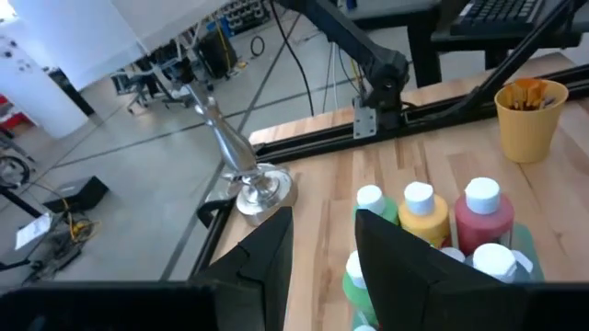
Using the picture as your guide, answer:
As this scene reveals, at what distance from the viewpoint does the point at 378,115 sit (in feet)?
2.03

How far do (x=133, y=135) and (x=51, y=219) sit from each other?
155.9 cm

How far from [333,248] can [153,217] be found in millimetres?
2278

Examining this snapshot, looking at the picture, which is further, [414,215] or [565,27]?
[565,27]

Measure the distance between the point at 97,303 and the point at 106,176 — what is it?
12.952ft

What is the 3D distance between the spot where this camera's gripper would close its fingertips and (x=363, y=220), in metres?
0.02

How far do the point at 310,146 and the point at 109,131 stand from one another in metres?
4.92

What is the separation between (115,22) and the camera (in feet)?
1.00

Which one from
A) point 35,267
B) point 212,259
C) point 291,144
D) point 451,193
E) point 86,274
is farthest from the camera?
point 35,267

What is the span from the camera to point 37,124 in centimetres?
475.8

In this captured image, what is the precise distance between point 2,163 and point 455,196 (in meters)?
3.73

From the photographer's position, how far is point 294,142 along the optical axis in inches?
29.18

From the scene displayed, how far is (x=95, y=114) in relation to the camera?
539.2cm

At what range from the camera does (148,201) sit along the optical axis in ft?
8.53

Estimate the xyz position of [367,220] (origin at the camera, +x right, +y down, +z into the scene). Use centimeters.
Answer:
(2.2, 1.6, 9.4)

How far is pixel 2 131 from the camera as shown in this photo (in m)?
4.75

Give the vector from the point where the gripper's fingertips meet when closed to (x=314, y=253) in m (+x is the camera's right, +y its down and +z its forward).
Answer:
(0.018, 0.121, 0.381)

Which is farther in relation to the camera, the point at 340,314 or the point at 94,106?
the point at 94,106

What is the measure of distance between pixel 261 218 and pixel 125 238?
219.8 cm

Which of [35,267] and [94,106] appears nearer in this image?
[35,267]

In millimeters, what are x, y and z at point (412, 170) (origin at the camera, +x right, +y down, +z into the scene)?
(211, 4, 543)

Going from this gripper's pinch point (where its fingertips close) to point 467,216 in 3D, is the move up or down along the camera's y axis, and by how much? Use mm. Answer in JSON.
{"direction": "down", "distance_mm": 27}

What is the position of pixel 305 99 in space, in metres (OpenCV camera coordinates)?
(0.076, -0.657, 2.851)

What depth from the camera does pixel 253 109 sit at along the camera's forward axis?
10.226ft

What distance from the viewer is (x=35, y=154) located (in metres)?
5.05

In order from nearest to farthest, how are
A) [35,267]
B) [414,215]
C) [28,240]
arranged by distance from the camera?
[414,215]
[35,267]
[28,240]

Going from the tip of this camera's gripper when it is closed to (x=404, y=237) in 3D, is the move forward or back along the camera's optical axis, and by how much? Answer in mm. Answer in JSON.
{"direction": "back", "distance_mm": 29}
